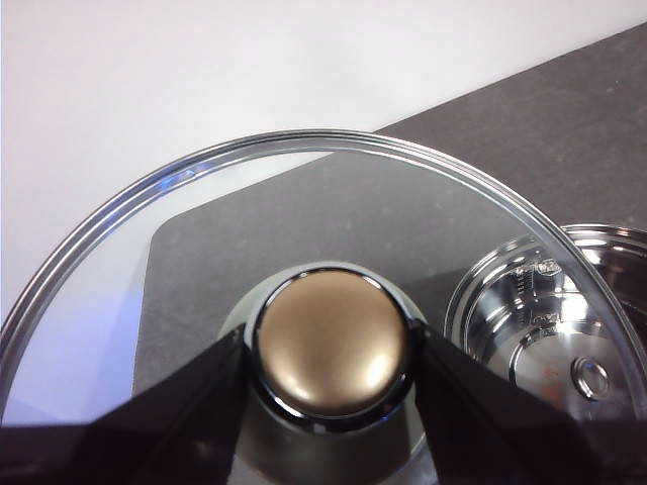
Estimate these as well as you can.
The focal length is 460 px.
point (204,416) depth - 0.092 m
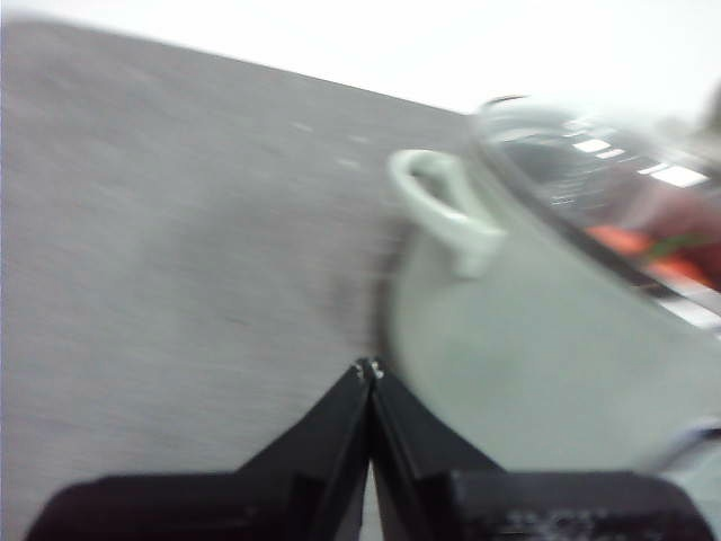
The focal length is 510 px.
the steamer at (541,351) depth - 0.196 m
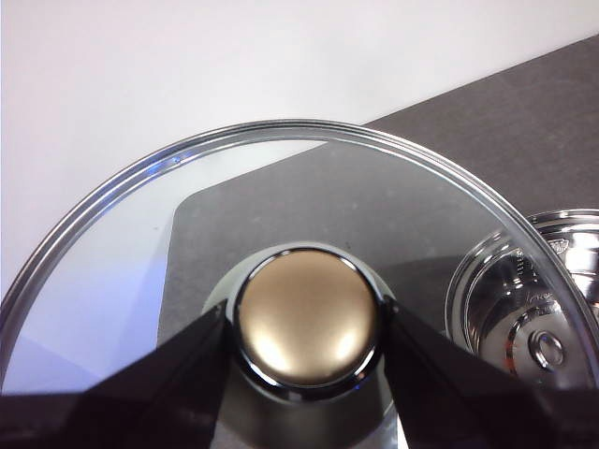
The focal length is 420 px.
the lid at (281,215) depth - 0.789 m
